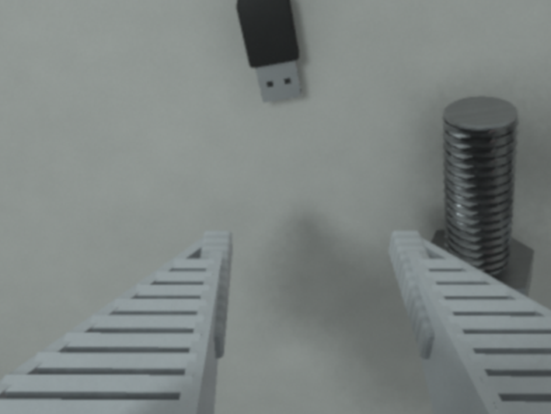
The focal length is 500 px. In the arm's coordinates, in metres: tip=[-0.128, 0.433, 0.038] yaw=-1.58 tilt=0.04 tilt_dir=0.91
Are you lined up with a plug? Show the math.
Plug: pixel (269, 35)
Going straight down, the gripper lands at: (302, 133)
Offset right in the picture ≈ -0.010 m
Offset up in the picture ≈ 0.035 m
Picture right, in the arm's axes = (cos(yaw), sin(yaw)) = (cos(-1.58), sin(-1.58)) = (-0.009, -1.000)
Picture up, in the arm's axes = (-sin(yaw), cos(yaw)) = (1.000, -0.009)
Move = offset right × picture right + offset up × picture up = -0.010 × (-0.009, -1.000) + 0.035 × (1.000, -0.009) = (0.035, 0.010) m
New position = tip + move = (-0.128, 0.433) + (0.035, 0.010) = (-0.093, 0.443) m
Length of the move = √(0.035² + 0.010²) = 0.036 m
Lined up (within 0.02 m)? 0.036 ≥ 0.02, so no
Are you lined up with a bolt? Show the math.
Bolt: pixel (483, 190)
Going straight down, the gripper lands at: (302, 133)
Offset right in the picture ≈ 0.050 m
Offset up in the picture ≈ -0.005 m
Picture right, in the arm's axes = (cos(yaw), sin(yaw)) = (cos(-1.58), sin(-1.58)) = (-0.009, -1.000)
Picture up, in the arm's axes = (-sin(yaw), cos(yaw)) = (1.000, -0.009)
Move = offset right × picture right + offset up × picture up = 0.050 × (-0.009, -1.000) + (-0.005) × (1.000, -0.009) = (-0.005, -0.050) m
New position = tip + move = (-0.128, 0.433) + (-0.005, -0.050) = (-0.133, 0.383) m
Length of the move = √((-0.005)² + (-0.050)²) = 0.050 m
Lined up (within 0.02 m)? 0.050 ≥ 0.02, so no
